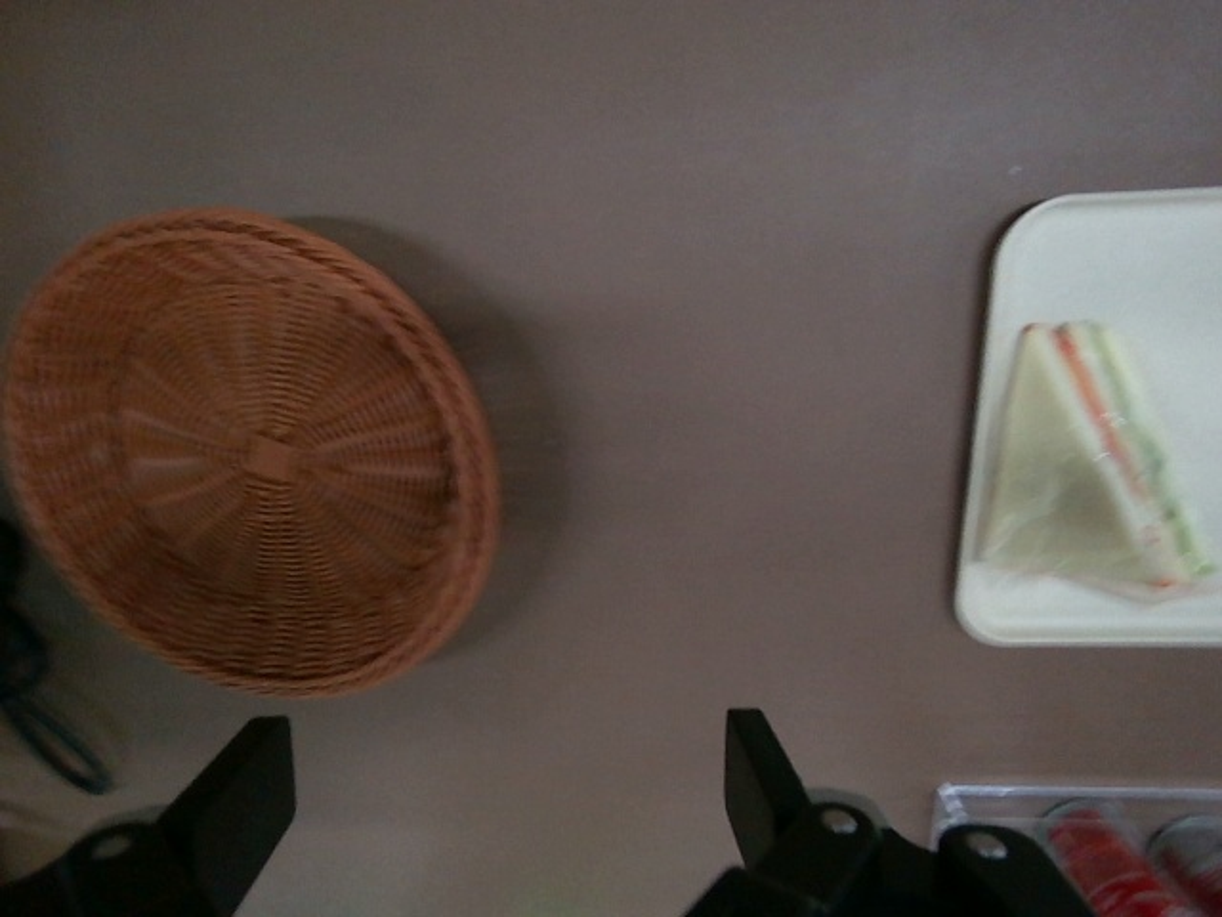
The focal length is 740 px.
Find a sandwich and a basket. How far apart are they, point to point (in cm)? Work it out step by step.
Sandwich: pixel (1098, 459), depth ≈ 43.3 cm
Basket: pixel (239, 449), depth ≈ 46.5 cm
Offset across the image ≈ 52.1 cm
Depth offset = 46.5 - 43.3 = 3.2 cm
Total distance = √(offset across the image² + depth offset²) = √(52.1² + 3.2²) = 52.2 cm
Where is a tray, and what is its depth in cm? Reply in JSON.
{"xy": [1125, 247], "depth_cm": 39.6}
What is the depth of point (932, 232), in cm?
40.3
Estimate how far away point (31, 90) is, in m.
0.419
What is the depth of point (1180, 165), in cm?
38.3
